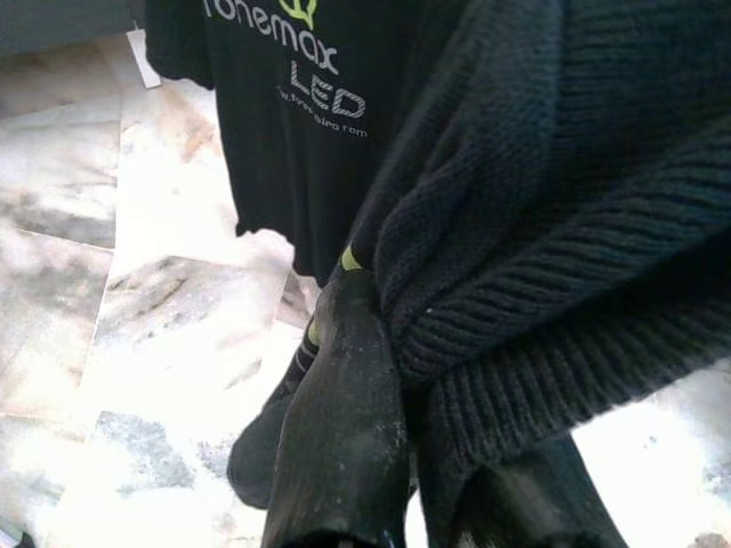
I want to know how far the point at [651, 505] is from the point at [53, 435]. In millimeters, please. ~1036 mm.
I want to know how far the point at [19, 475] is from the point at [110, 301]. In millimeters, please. ~309 mm.
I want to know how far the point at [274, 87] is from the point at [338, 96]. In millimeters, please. ~87 mm.
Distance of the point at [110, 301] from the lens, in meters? ~0.871 m.
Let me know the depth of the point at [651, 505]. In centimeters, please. ~81.3 cm.
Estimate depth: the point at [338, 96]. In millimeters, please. ~456 mm.
